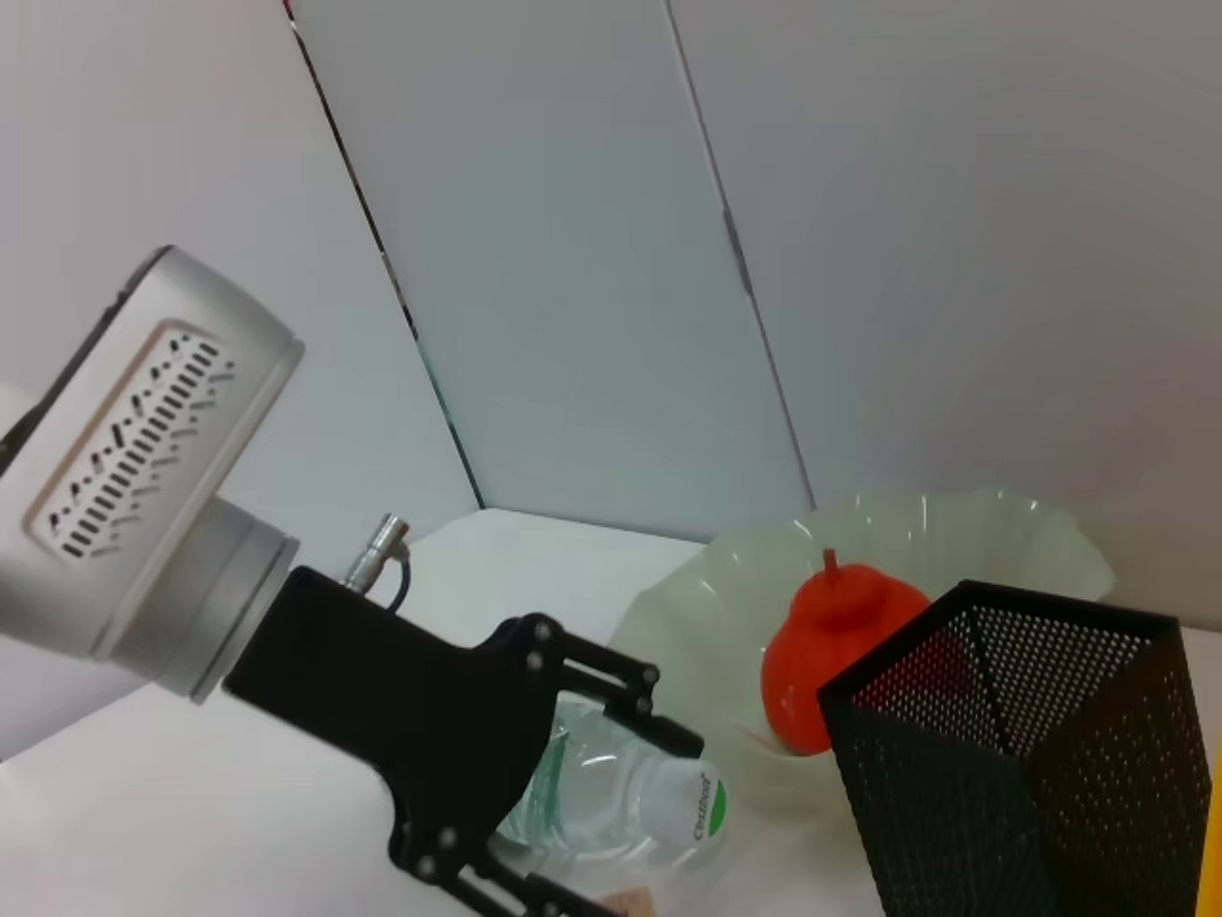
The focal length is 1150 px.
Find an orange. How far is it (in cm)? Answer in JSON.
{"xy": [841, 640], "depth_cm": 47.7}
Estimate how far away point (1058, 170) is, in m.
0.47
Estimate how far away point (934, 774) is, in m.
0.30
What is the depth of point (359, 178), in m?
0.92
